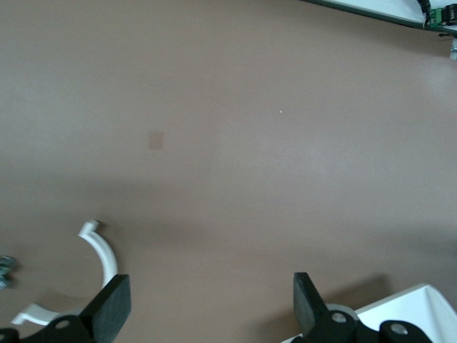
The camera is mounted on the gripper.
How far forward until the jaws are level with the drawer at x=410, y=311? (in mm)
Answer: 253
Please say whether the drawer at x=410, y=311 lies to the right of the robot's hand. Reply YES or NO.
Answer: YES.
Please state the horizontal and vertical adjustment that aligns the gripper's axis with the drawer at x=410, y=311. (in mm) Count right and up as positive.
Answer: (293, -175)
